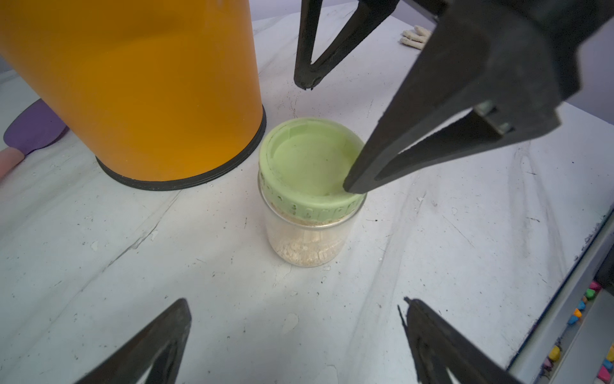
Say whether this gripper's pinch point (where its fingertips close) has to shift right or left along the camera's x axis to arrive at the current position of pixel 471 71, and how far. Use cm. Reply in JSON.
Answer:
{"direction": "right", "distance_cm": 4.5}

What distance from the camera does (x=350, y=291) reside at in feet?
0.675

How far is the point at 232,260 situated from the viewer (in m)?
0.216

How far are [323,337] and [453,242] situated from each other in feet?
0.560

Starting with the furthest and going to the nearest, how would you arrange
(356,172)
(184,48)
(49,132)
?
1. (49,132)
2. (184,48)
3. (356,172)

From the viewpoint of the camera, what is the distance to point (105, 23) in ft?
0.442

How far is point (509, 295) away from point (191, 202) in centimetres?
34.4

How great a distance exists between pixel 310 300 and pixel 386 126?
6.64 inches

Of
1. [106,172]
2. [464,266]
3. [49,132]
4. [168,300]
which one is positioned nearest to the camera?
[168,300]

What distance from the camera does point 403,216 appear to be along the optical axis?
0.830 feet

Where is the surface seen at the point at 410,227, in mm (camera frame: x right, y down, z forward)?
(124, 41, 246)

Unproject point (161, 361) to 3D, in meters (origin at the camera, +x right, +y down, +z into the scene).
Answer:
(-0.050, 0.058, 0.077)

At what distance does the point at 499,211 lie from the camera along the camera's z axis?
26.5 cm

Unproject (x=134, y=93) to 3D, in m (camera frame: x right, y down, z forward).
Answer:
(-0.133, -0.071, 0.171)

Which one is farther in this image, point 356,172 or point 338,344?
point 338,344

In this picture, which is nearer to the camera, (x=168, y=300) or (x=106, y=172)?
(x=168, y=300)

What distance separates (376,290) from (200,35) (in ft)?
0.843

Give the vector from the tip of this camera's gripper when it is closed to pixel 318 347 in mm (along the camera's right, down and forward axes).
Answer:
(13, 73, 85)

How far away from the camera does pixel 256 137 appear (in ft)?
0.984

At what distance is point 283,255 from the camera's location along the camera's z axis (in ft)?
0.645

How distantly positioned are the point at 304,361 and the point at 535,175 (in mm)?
381

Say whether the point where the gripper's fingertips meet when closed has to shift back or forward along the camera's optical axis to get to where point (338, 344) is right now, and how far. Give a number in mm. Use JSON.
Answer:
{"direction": "forward", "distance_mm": 87}

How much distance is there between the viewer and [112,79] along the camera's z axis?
6.26 inches

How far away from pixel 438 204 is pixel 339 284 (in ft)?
0.527

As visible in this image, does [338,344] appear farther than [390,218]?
No

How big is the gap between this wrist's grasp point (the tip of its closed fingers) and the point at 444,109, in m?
0.090

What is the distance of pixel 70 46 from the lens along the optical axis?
13.9 centimetres
